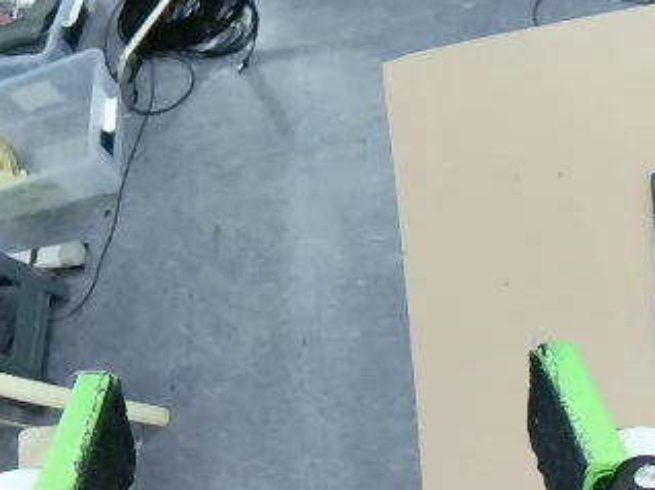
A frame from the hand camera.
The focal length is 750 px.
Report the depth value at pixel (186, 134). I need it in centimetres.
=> Approximately 182.2 cm.
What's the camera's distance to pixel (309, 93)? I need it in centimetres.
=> It's about 175.6 cm away.
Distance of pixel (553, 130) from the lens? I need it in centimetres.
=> It's 57.2 cm away.
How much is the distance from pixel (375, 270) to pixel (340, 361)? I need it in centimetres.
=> Somewhere around 20.0 cm.
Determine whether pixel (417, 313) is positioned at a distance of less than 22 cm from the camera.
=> no
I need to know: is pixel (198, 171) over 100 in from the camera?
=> no
